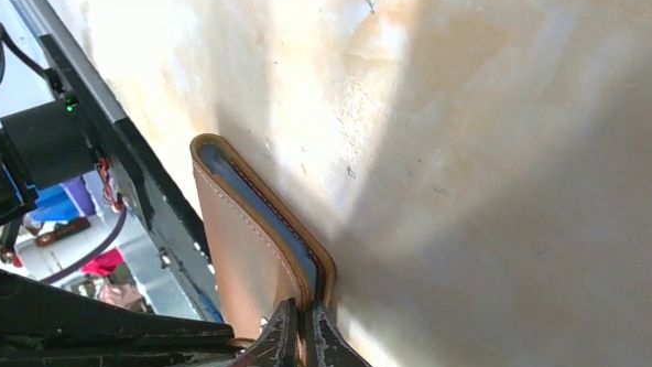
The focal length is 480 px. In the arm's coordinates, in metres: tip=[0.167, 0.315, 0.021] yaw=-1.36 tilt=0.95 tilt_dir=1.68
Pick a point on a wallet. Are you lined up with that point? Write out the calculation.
Wallet: at (273, 262)
Going straight down, the gripper lands at: (333, 293)
Error right in the image: about -0.017 m
Error up in the image: about 0.007 m
Image right, in the arm's axes = (cos(yaw), sin(yaw)) = (cos(-1.36), sin(-1.36)) = (0.209, -0.978)
Image up, in the arm's axes = (-sin(yaw), cos(yaw)) = (0.978, 0.209)
Move = error right * image right + error up * image up = -0.017 * (0.209, -0.978) + 0.007 * (0.978, 0.209) = (0.003, 0.018) m
New position = tip + move = (0.167, 0.315) + (0.003, 0.018) = (0.170, 0.333) m
Length of the move = sqrt(0.003^2 + 0.018^2) = 0.018 m
Lined up (within 0.02 m)? 0.018 < 0.02, so yes
